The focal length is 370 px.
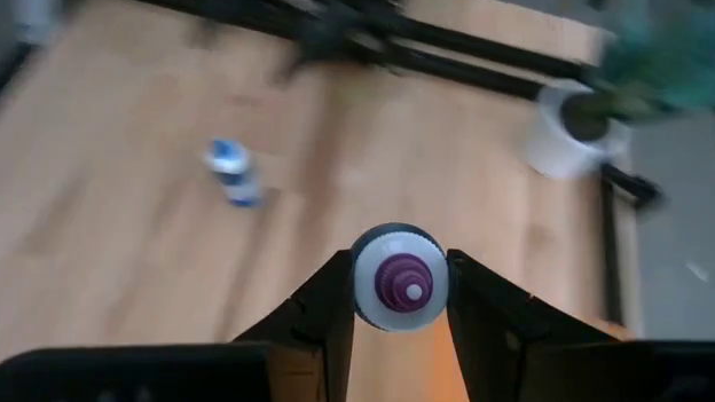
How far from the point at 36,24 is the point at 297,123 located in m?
0.343

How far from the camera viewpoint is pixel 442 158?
466mm

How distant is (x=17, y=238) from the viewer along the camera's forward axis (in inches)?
14.89

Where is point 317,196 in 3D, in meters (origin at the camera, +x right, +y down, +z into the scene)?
(-0.045, -0.005, 0.430)

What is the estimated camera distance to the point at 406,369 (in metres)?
0.371

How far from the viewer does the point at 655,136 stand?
1520mm

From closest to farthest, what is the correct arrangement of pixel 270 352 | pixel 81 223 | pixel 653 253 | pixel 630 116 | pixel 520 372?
pixel 270 352 → pixel 520 372 → pixel 630 116 → pixel 81 223 → pixel 653 253

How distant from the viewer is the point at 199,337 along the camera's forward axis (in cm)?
36.2

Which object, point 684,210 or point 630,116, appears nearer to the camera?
point 630,116

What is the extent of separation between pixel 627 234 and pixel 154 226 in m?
0.547

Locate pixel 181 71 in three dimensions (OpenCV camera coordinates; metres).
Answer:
(-0.224, -0.165, 0.474)

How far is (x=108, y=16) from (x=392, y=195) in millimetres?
446

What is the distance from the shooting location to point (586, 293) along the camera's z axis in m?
0.417

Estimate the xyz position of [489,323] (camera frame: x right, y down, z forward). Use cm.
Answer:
(2.5, 2.3, 7.0)

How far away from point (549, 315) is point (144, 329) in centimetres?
39.4

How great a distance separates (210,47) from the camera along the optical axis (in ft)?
1.620

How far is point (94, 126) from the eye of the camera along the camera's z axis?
43.3cm

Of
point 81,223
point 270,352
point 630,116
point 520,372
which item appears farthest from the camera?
point 81,223

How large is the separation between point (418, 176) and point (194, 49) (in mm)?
338

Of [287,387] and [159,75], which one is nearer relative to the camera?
[287,387]

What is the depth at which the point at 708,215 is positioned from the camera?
1394mm

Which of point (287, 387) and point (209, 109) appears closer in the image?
point (287, 387)

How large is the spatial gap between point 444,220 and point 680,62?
0.261 metres
